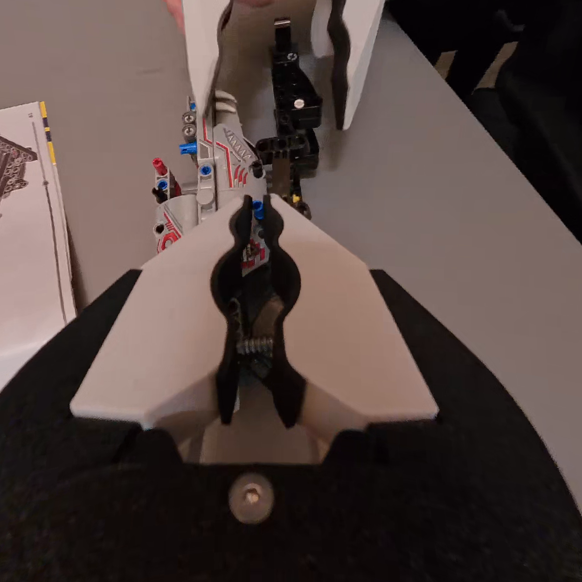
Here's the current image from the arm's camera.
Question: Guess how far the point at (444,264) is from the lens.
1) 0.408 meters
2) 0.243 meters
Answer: 2) 0.243 meters

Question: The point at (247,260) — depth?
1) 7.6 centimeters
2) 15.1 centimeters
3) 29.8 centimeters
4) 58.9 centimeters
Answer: 2) 15.1 centimeters

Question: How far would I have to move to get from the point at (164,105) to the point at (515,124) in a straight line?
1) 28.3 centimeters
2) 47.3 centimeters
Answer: 1) 28.3 centimeters

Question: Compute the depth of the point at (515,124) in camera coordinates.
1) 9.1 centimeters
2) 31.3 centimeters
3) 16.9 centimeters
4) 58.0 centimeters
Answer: 2) 31.3 centimeters

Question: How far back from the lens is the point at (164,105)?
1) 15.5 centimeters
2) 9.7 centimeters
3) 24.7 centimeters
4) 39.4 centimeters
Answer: 3) 24.7 centimeters

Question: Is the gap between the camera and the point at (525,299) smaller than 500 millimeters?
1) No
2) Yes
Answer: 2) Yes

